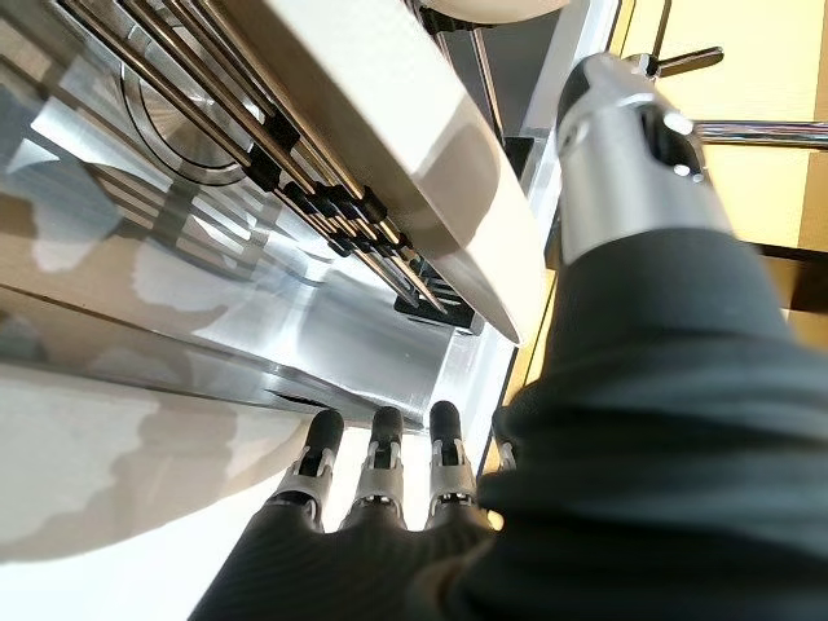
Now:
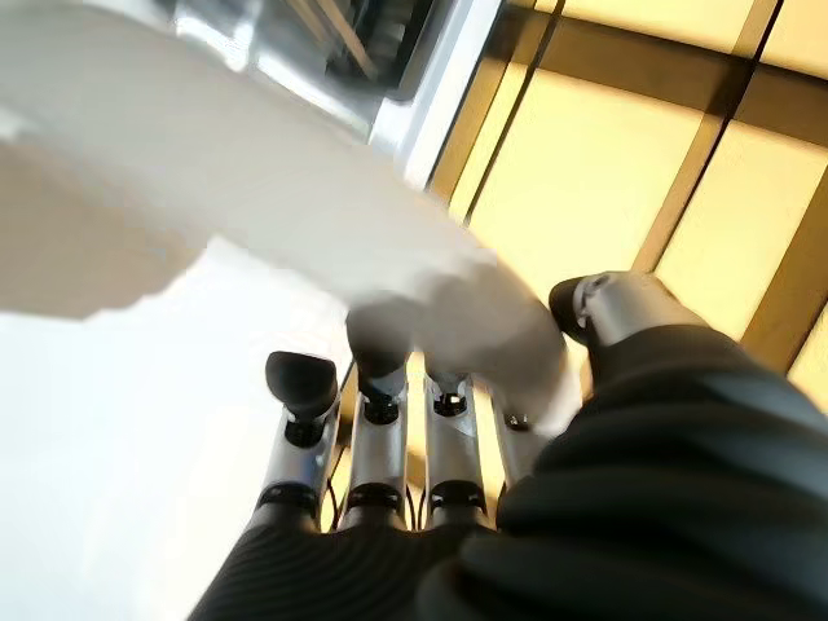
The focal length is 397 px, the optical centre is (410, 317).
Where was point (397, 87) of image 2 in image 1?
[469, 326]
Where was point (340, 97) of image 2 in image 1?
[409, 335]
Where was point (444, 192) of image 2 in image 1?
hidden
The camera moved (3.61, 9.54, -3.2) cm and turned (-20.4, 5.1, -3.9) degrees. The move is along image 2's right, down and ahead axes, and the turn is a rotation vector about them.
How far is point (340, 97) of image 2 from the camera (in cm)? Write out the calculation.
Same point in image 1: (409, 335)
Lens distortion: small
With the camera's turn undone = (409, 335) rotated by (20.4, -5.1, 3.9) degrees = (376, 188)
Shift in y = 188 - 97 = 91 px
Pixels from centre = 188 - 317 = -129 px
Depth = (focal length · move down - pixels from centre · move ahead) / shift = (397 · 9.54 - (-129) · (-3.2)) / 91 = (3787.38 - 412.8) / 91 = 3374.58 / 91 = 37.1 cm
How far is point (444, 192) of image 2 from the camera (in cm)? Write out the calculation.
Same point in image 1: hidden, so can't triangulate
Estimated depth ≈ 50.5 cm
